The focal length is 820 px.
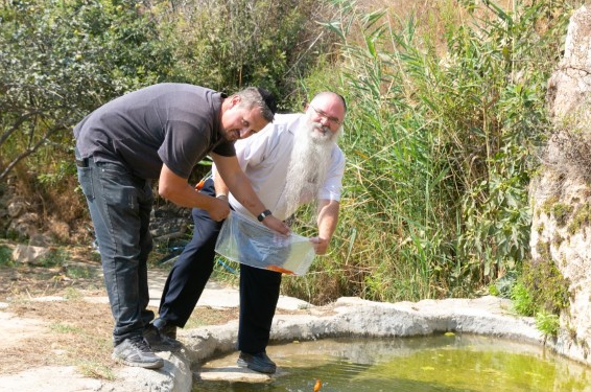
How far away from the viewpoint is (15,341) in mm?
4486

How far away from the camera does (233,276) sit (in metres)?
8.13

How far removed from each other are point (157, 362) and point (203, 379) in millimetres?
609

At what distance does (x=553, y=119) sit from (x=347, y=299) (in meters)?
2.19

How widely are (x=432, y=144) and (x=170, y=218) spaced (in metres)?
3.72

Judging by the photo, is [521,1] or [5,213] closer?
[521,1]

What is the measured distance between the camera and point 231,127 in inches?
152

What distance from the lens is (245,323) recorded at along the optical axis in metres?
4.67

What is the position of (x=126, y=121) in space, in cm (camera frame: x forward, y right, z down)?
(401, -83, -36)

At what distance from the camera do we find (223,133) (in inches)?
154

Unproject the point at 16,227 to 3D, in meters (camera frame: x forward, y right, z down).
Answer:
(9.63, -3.31, 0.37)

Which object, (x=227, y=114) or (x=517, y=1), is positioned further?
(x=517, y=1)

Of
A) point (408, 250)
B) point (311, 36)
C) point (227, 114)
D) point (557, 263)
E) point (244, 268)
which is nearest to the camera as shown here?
point (227, 114)

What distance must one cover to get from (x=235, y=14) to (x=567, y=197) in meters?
6.02

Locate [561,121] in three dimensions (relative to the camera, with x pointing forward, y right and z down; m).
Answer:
(6.21, 2.01, -0.56)

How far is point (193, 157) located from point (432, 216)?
3787mm

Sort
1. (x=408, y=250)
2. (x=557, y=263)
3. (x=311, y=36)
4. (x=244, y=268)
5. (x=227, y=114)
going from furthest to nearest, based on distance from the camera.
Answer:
(x=311, y=36)
(x=408, y=250)
(x=557, y=263)
(x=244, y=268)
(x=227, y=114)

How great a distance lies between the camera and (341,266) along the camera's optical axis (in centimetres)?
769

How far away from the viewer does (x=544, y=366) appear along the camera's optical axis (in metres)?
5.46

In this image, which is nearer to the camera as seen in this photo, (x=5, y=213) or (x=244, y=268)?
(x=244, y=268)

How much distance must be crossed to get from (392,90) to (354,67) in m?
0.56

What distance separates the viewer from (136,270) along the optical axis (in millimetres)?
4096

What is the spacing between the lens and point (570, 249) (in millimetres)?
5803
